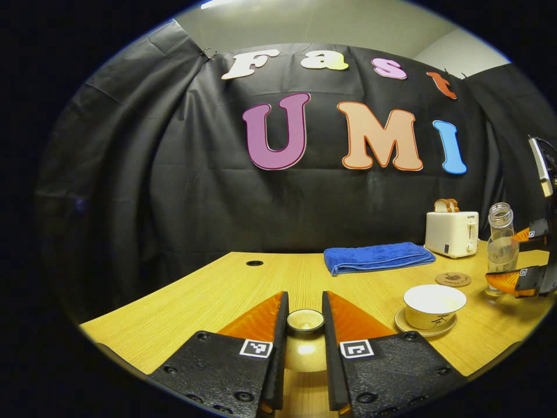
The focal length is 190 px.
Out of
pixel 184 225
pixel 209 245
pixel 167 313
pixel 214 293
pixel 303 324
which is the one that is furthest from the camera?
pixel 209 245

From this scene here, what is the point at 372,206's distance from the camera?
24.02 inches

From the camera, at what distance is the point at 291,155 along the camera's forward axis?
0.623m

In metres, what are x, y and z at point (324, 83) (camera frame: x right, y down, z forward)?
(0.173, -0.622, 0.619)

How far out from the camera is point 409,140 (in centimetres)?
55.9

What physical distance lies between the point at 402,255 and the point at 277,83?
914 mm

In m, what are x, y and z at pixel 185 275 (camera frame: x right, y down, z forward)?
(-0.361, 0.276, 0.600)

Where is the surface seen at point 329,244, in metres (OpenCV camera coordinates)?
(0.185, 0.150, 0.653)

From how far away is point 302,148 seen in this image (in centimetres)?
59.8

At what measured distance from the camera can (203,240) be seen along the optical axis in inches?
26.07

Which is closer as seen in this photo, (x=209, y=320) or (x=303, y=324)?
(x=303, y=324)

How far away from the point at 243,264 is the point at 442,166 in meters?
0.884

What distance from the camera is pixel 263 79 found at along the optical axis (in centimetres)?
66.9

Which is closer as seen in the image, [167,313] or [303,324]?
[303,324]

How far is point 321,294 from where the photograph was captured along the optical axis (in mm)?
325

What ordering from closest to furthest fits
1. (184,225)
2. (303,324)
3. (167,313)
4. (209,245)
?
(303,324) < (167,313) < (184,225) < (209,245)

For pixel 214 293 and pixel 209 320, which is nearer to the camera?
pixel 209 320

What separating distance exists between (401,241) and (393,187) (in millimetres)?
244

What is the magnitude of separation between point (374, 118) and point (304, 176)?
397mm

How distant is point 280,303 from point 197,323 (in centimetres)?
18.8

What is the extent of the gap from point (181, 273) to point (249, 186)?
455 millimetres

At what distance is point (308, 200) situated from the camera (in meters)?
0.653

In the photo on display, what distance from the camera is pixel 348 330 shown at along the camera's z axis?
7.6cm
